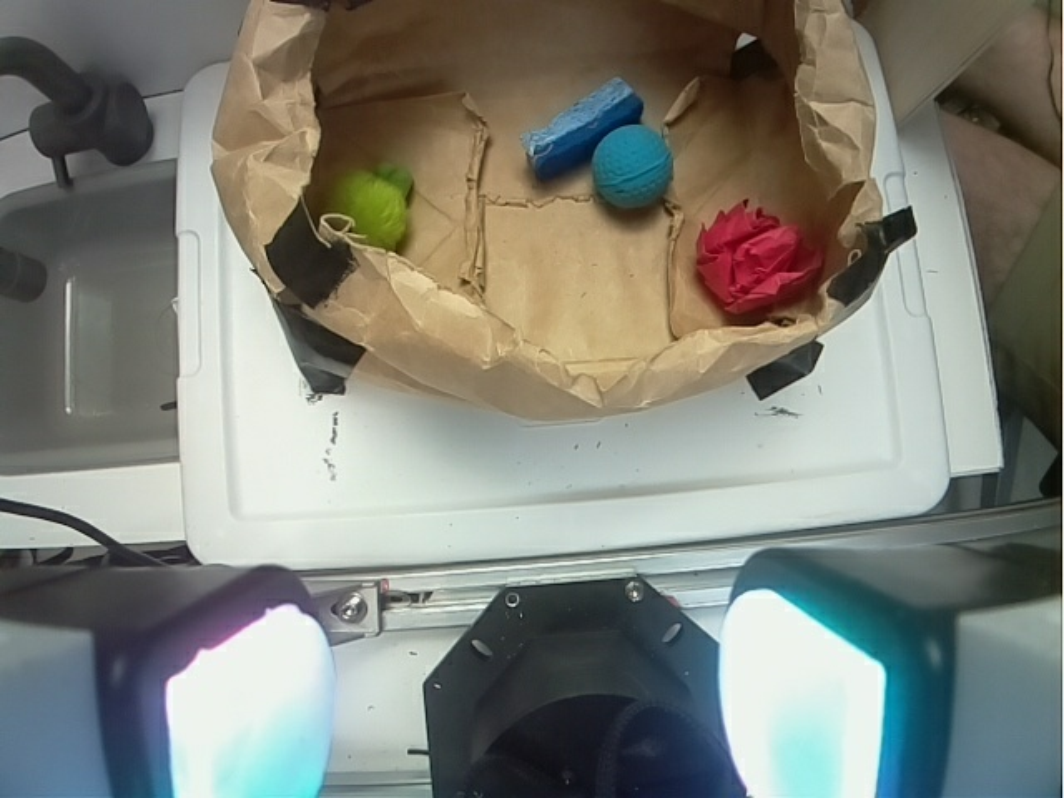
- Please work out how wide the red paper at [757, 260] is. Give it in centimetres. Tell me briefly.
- A grasp on the red paper at [757, 260] requires a jaw opening of about 5.5 centimetres.
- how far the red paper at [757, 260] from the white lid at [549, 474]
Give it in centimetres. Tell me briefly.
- distance from the red paper at [757, 260] to the white lid at [549, 474] is roughly 14.6 centimetres
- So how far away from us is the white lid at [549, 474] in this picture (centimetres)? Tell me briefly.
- The estimated depth of the white lid at [549, 474] from the camera is 28.9 centimetres.
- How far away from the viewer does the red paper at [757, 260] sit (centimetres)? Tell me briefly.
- The red paper at [757, 260] has a depth from the camera of 25.5 centimetres.
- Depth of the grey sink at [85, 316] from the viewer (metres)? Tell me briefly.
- The grey sink at [85, 316] has a depth from the camera of 0.325 metres.
